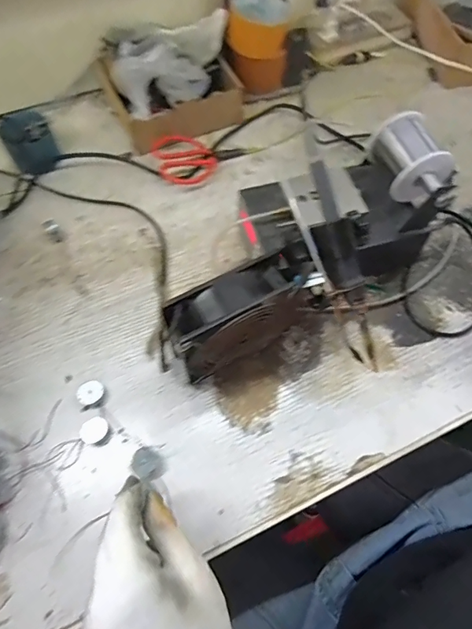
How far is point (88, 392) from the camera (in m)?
0.429
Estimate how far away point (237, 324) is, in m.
0.392
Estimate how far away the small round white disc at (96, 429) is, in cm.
42.2
